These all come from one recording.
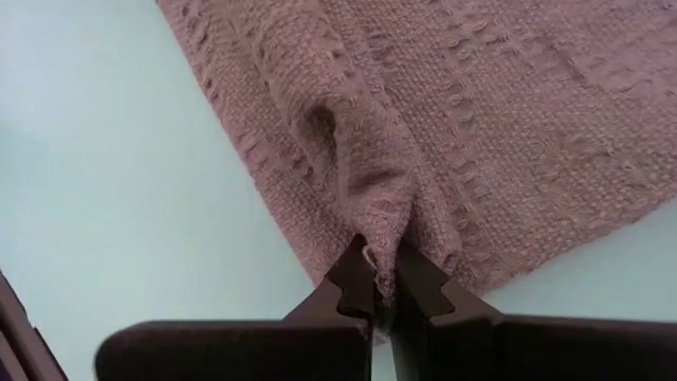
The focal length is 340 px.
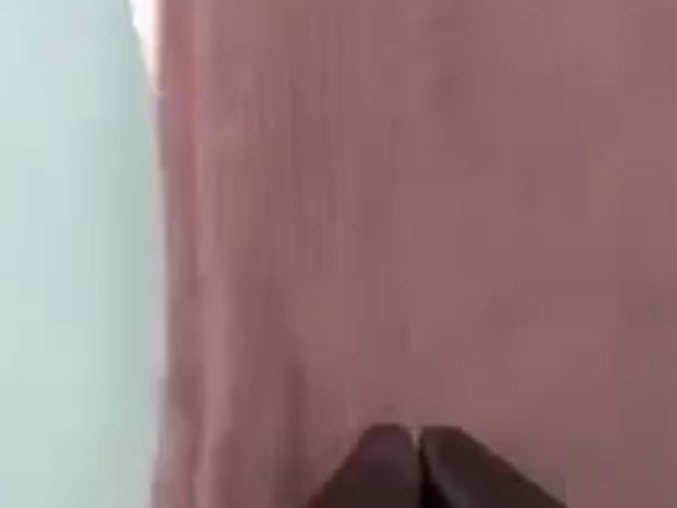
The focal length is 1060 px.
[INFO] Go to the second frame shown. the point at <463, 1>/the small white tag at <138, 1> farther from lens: small white tag at <138, 1>
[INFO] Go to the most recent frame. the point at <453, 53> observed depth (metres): 0.140
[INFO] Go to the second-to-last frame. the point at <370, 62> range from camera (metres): 0.130
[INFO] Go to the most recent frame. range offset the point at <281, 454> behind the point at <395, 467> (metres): 0.038
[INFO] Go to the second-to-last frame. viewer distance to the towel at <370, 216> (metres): 0.100
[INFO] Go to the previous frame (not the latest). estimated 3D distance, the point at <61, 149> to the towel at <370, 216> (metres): 0.175
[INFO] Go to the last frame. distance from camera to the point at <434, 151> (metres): 0.138
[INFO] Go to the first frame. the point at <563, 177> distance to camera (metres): 0.119
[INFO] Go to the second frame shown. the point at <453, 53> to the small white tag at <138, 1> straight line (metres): 0.056
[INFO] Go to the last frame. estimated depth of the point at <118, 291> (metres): 0.155
